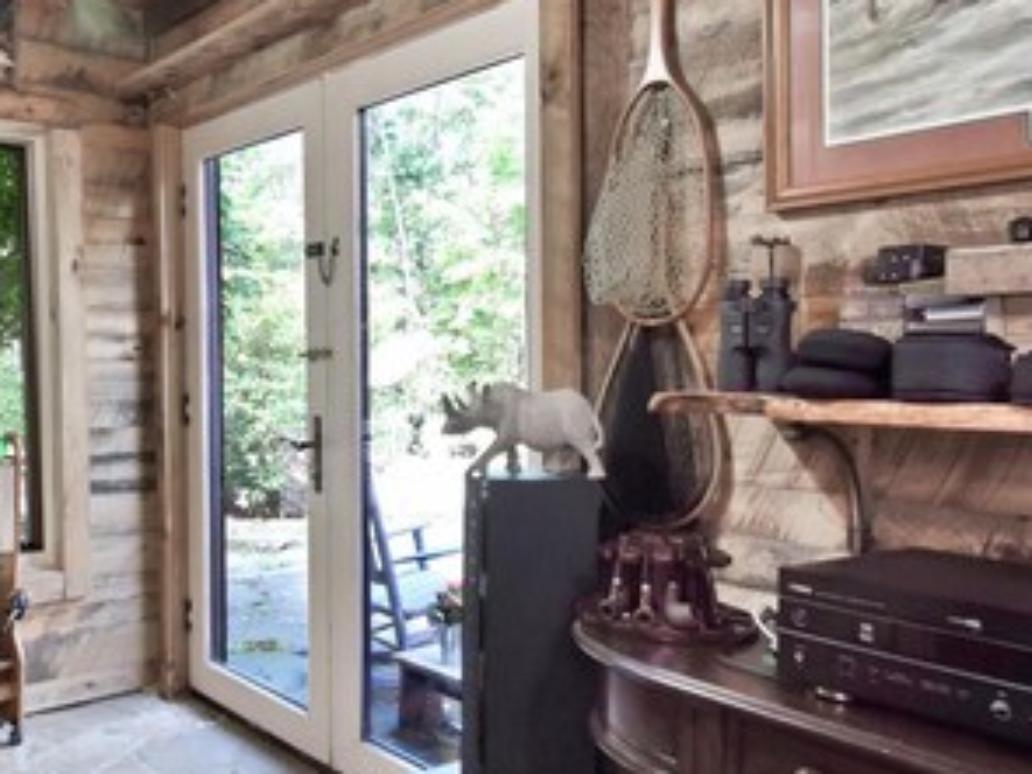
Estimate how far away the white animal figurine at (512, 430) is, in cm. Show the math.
Edge pixels: (442, 427), (603, 433)
True size ≈ 31.3 cm
Size in the image = √((603 − 442)² + (433 − 427)²) = 161 px
Focal length ≈ 1010 px
Distance = focal length × true size / size in the image = 1010 × 31.3 / 161 = 196.4 cm
